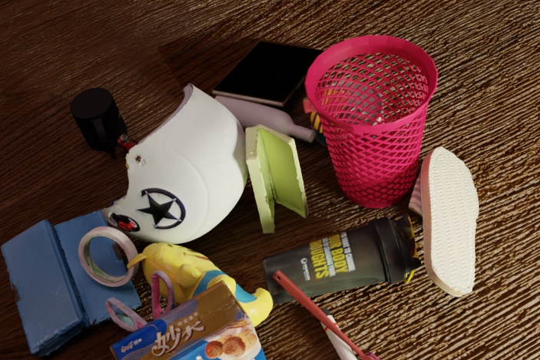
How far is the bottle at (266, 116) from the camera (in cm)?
123.7
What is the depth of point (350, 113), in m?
1.200
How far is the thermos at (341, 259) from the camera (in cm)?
101.3
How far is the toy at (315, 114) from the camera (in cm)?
117.9
